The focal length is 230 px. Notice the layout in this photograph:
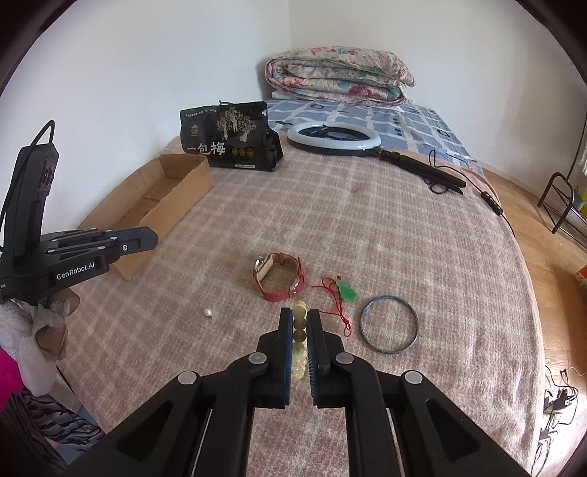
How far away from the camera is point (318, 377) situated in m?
0.07

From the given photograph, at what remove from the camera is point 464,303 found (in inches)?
9.02

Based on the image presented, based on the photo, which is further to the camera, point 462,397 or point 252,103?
point 252,103

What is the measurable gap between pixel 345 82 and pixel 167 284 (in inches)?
45.29

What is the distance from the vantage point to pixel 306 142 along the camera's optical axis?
0.48 metres

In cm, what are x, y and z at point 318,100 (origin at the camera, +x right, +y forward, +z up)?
(11.6, 94.9, 78.2)

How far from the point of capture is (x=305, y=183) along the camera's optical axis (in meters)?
0.40

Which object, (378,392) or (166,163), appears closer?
(378,392)

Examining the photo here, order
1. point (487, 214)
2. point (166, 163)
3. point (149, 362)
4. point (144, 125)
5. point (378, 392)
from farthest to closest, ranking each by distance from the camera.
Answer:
point (144, 125), point (166, 163), point (487, 214), point (149, 362), point (378, 392)

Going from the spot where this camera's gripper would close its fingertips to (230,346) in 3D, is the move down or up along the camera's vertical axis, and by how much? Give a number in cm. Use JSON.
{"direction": "down", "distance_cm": 6.1}

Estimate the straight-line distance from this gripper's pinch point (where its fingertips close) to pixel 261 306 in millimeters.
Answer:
127

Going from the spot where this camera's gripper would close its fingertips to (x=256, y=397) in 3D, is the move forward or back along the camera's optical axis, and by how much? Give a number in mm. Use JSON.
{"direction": "back", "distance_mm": 69}

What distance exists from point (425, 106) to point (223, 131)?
145.7 centimetres

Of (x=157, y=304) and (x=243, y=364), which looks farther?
(x=157, y=304)

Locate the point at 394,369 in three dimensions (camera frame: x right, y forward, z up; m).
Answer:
(0.101, 0.193, -0.116)

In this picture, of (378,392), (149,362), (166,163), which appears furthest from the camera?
(166,163)

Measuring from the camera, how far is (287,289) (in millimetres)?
245

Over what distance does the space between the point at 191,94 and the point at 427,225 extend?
841 millimetres

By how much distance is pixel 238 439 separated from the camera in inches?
1.54

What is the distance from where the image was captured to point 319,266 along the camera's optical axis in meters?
0.28

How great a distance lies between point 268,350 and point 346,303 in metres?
0.18

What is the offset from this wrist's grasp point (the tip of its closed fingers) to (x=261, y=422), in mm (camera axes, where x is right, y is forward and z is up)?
(-33, 39, -121)

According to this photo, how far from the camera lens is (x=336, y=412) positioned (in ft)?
0.56

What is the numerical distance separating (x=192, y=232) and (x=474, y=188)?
0.62 meters

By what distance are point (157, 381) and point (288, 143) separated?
56.6 centimetres

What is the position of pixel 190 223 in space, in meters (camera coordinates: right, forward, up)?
(-0.174, 0.347, 0.053)

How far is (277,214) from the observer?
13.72 inches
